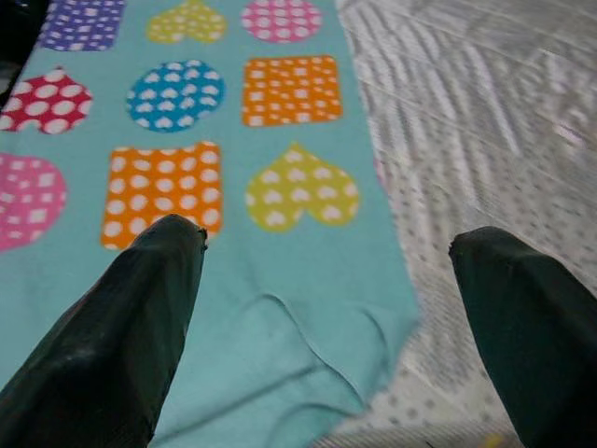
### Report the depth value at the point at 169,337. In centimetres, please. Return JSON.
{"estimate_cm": 7.8}

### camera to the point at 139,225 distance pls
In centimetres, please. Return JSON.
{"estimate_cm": 41.0}

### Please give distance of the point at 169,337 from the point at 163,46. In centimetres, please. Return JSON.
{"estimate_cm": 60.7}

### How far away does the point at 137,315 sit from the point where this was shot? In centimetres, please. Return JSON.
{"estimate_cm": 6.2}

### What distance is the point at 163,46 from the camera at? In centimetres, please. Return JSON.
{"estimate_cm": 57.7}

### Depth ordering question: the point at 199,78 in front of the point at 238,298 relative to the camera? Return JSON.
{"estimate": false}

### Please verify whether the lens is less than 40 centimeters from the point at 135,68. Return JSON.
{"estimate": false}

